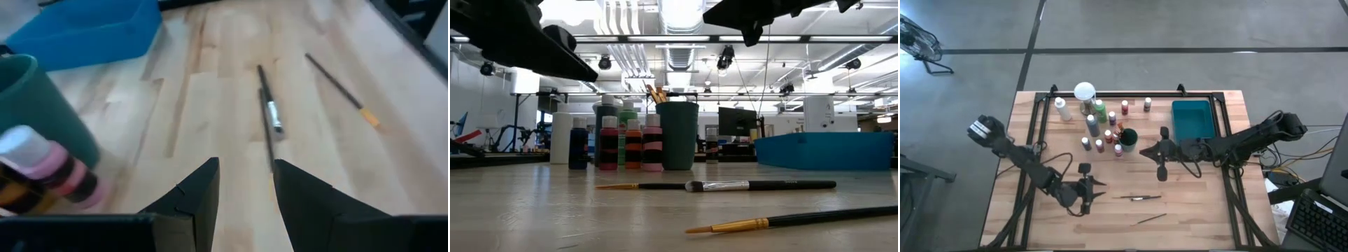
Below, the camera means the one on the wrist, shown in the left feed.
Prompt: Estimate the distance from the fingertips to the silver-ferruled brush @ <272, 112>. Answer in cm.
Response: About 17.1 cm

